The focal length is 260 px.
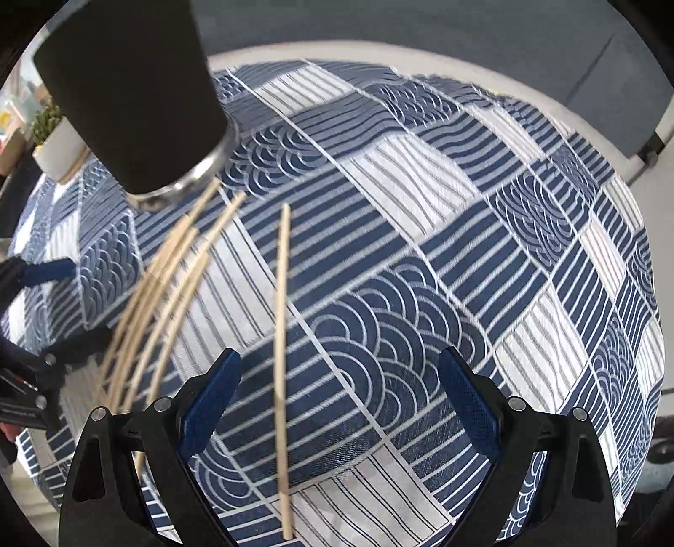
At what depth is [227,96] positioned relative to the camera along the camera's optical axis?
8.02 inches

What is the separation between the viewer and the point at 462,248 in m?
0.143

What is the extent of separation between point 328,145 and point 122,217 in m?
0.177

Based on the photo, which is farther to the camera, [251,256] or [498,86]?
[498,86]

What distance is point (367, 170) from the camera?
6.36 inches

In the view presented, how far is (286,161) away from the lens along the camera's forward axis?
165 millimetres

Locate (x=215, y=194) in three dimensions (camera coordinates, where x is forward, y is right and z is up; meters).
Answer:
(0.157, -0.083, 0.059)

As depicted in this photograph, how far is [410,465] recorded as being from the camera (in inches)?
4.07

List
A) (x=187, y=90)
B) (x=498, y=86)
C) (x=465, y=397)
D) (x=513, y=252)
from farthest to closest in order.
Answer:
(x=498, y=86) → (x=513, y=252) → (x=187, y=90) → (x=465, y=397)

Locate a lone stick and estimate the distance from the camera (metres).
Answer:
(281, 349), 0.124 metres

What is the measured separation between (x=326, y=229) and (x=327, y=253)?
15mm

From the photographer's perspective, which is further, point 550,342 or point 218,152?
point 218,152

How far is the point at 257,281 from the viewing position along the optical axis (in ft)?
0.447

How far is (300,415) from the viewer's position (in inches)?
4.47

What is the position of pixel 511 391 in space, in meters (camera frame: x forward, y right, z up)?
(0.114, 0.101, -0.064)

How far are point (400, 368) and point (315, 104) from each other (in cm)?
21.7

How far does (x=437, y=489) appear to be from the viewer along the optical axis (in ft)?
0.318

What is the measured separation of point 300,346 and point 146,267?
11.7cm
